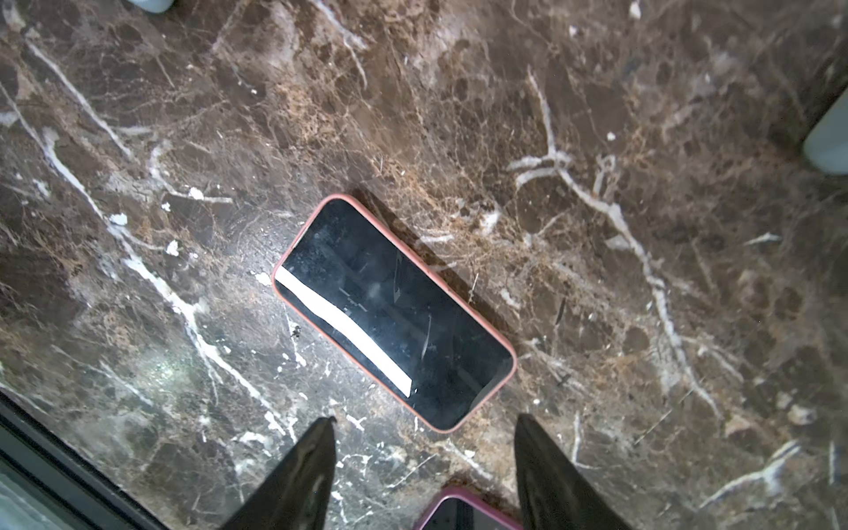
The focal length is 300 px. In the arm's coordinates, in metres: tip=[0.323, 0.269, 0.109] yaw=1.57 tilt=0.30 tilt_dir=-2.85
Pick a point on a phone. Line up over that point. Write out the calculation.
Phone: at (394, 312)
Spot straight below the gripper: (433, 323)
Offset right in the image ≈ -0.024 m
Offset up in the image ≈ 0.006 m
Image right, in the arm's axes = (cos(yaw), sin(yaw)) = (cos(1.57), sin(1.57)) = (0.001, 1.000)
Image up, in the arm's axes = (-sin(yaw), cos(yaw)) = (-1.000, 0.001)
Move = offset right · image right + offset up · image up = -0.024 · (0.001, 1.000) + 0.006 · (-1.000, 0.001) = (-0.006, -0.024) m
New position = tip + move = (0.323, 0.269) + (-0.006, -0.024) = (0.317, 0.245) m
Distance to move = √((-0.006)² + (-0.024)²) = 0.025 m
Lined up to begin with (within 0.02 m)? 0.025 ≥ 0.02, so no
